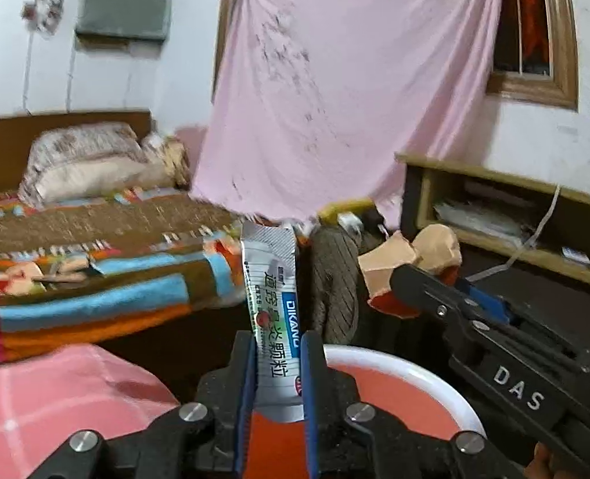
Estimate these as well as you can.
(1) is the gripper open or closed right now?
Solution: It's mostly closed, with the fingers close together around a slim packet.
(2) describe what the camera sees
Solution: A black gripper holds up a slim printed packet over a red round surface with a white rim, in a bedroom with a bed, a pink hanging cloth and a shelf unit.
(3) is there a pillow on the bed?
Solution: Yes, there is.
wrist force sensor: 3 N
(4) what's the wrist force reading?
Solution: 3 N
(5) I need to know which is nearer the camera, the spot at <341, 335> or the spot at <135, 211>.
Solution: the spot at <341, 335>
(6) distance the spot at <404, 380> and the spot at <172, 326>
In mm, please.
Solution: 493 mm
